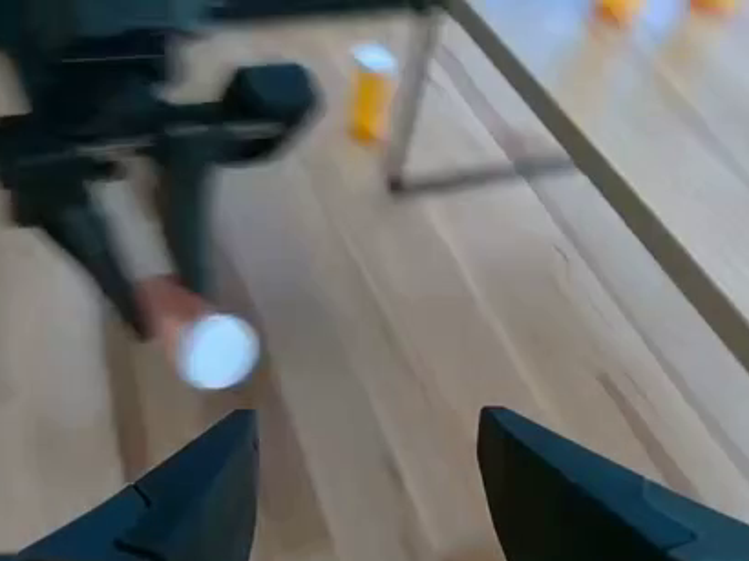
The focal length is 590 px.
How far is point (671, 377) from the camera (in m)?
0.345
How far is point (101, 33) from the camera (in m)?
0.202
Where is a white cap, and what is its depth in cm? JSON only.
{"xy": [220, 340], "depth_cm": 20.5}
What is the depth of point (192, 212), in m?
0.245
